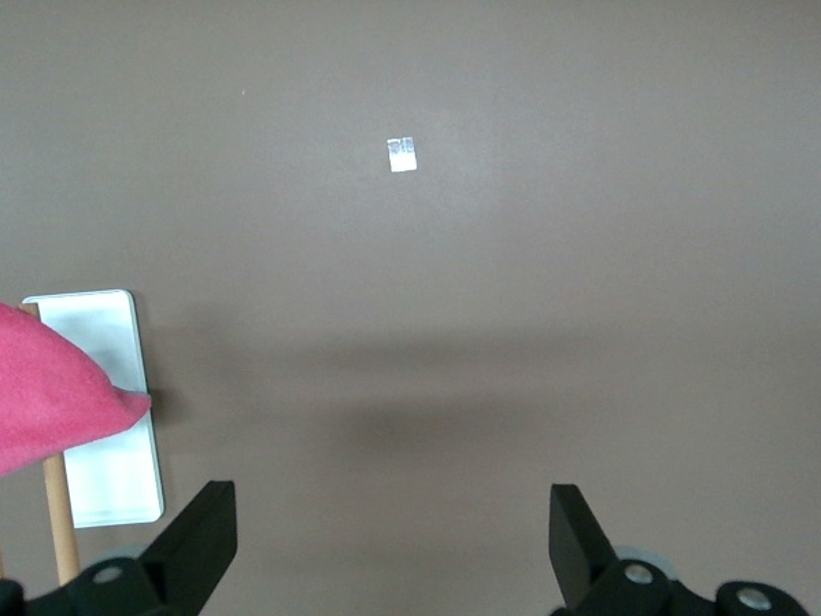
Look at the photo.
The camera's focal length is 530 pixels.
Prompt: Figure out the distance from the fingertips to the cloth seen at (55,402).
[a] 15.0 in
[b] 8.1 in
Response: a

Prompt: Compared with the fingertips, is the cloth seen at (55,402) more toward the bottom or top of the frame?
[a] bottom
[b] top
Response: b

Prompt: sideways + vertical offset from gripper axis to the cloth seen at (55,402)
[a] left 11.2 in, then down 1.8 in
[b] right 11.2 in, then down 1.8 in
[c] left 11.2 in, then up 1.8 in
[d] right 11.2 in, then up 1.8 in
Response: a

